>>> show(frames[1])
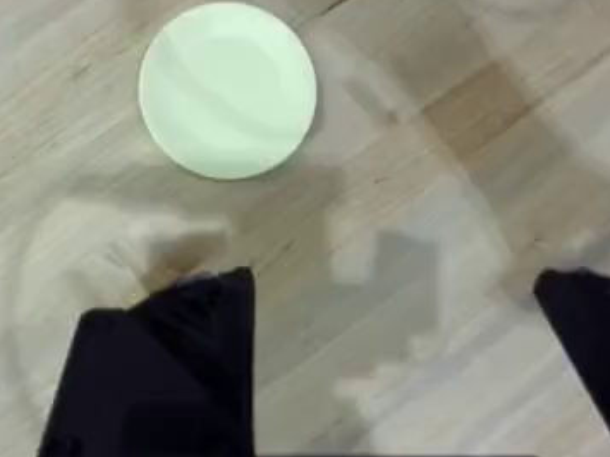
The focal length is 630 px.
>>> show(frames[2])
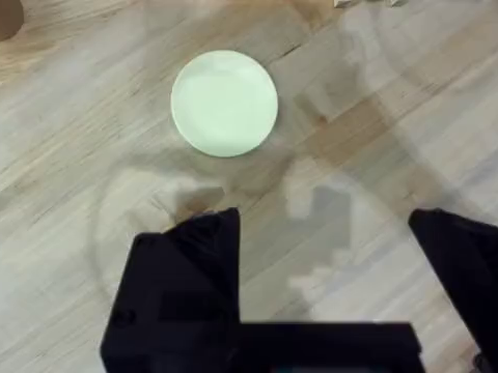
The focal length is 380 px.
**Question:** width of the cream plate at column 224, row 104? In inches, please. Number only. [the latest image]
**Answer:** 4.6

